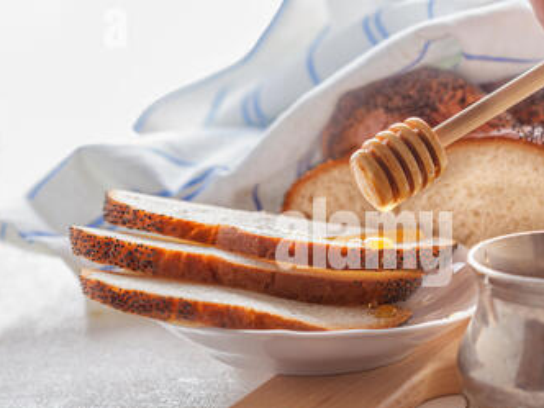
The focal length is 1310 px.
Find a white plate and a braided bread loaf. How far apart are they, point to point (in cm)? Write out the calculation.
White plate: pixel (341, 341), depth ≈ 43.7 cm
Braided bread loaf: pixel (520, 158), depth ≈ 57.8 cm
Gap in the image plane ≈ 10.6 cm
Depth gap = 57.8 - 43.7 = 14.1 cm
Total distance = √(gap in the image plane² + depth gap²) = √(10.6² + 14.1²) = 17.6 cm
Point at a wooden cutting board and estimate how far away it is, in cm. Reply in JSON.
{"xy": [359, 400], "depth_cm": 43.4}
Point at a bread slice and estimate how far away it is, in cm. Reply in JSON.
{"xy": [507, 185], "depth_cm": 58.2}
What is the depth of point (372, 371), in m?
0.46
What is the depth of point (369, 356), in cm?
44.8
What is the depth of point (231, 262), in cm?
47.4
